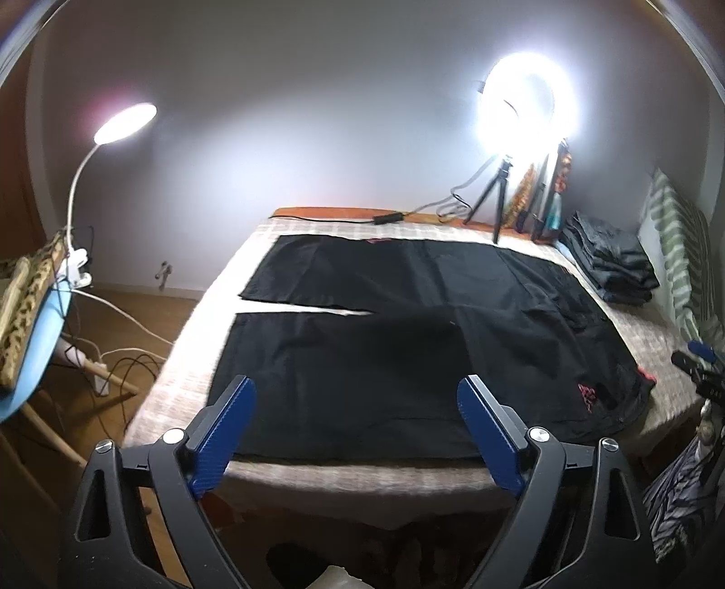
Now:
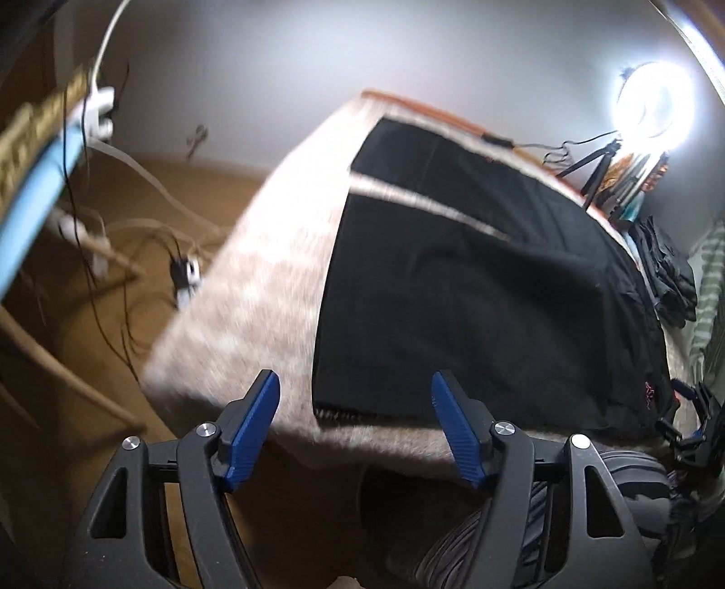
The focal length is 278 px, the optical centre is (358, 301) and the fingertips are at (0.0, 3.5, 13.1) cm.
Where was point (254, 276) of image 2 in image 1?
[175, 381]
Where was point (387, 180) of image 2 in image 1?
[266, 296]
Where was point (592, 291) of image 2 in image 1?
[445, 330]
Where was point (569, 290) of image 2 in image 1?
[417, 338]
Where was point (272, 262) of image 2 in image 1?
[186, 371]
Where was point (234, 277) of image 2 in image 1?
[165, 383]
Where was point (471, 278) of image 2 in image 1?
[316, 357]
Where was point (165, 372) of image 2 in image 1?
[133, 437]
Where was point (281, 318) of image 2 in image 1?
[188, 403]
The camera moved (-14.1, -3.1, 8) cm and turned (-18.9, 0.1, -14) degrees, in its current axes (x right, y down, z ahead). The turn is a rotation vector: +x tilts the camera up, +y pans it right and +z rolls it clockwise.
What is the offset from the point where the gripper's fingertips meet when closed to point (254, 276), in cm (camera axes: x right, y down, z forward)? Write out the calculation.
Match in image 1: (175, 381)
Lens distortion: too large to triangulate
Depth ≈ 18.6 cm
Right of the camera ≈ -7.3 cm
Down from the camera ≈ -1.8 cm
Offset = (right, down, depth) − fingertips = (-7.3, -1.8, 18.6) − (0.0, 3.5, 13.1) = (-7.3, -5.3, 5.5) cm
Would closing now pinch that exact spot? no
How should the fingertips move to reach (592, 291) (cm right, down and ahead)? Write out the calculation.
Match in image 1: (445, 330)
Lens distortion: too large to triangulate
Depth ≈ 20.9 cm
Right of the camera ≈ 24.0 cm
Down from the camera ≈ -1.0 cm
Offset = (right, down, depth) − fingertips = (24.0, -1.0, 20.9) − (0.0, 3.5, 13.1) = (24.0, -4.5, 7.8) cm
Would closing now pinch that exact spot? no
